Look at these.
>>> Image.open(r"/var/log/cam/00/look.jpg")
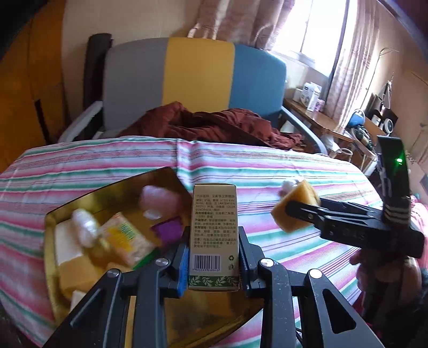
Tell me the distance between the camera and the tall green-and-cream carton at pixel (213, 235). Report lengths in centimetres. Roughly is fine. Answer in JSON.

{"estimate_cm": 10}

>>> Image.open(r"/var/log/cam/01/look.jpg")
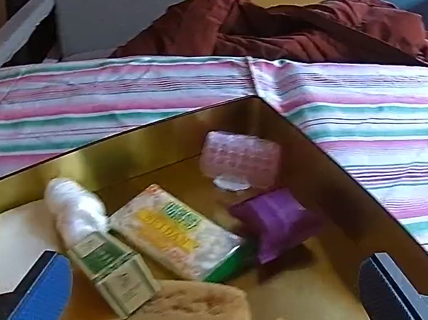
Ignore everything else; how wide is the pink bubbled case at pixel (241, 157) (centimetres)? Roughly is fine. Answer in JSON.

{"estimate_cm": 4}

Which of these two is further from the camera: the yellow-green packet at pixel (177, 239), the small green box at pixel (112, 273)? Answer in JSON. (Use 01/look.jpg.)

{"estimate": "yellow-green packet"}

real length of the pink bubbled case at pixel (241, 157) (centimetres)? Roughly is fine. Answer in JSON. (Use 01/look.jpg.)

{"estimate_cm": 7}

